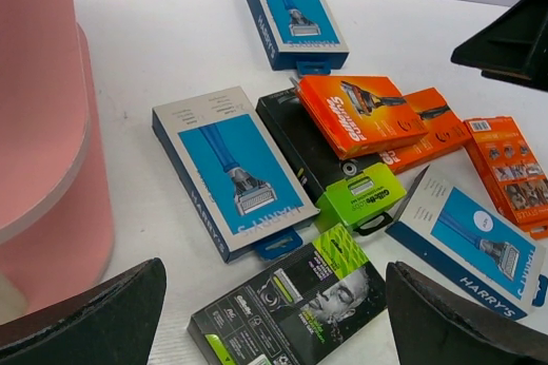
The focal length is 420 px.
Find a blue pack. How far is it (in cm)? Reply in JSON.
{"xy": [300, 36], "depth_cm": 57.9}
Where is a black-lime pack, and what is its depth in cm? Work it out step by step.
Pixel: (261, 335)
Edge pixels: (264, 271), (319, 359)
Span in the image = √((319 − 264)² + (359 − 271)²) = 104 px
Real span ≈ 9.3 cm
Distance from the camera = focal length × real span / span in the image = 420 × 9.3 / 104 = 37.6 cm
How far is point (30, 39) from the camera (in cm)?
26.0
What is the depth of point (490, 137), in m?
0.615
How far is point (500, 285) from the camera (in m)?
0.487
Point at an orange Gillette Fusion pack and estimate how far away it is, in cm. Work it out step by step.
Pixel: (521, 191)
Edge pixels: (480, 120), (547, 237)
Span in the image = √((547 − 480)² + (237 − 120)²) = 135 px
Real span ≈ 19.7 cm
Distance from the camera = focal length × real span / span in the image = 420 × 19.7 / 135 = 61.3 cm
